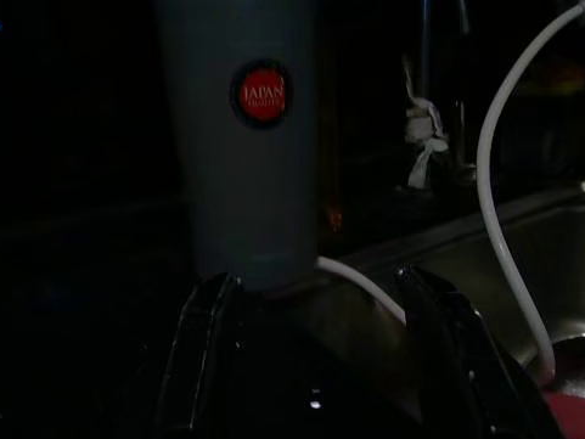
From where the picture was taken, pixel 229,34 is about 13.2in away.
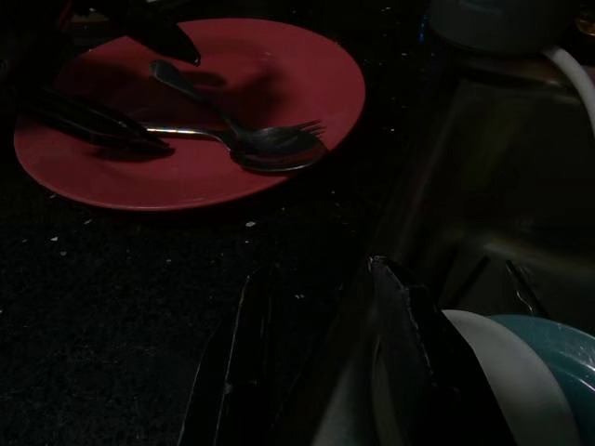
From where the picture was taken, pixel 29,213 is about 7.7in away.
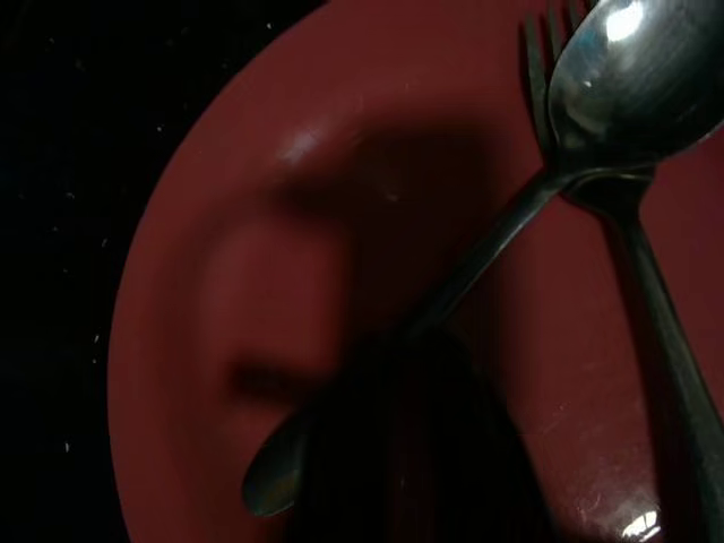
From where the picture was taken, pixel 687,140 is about 4.4in away.
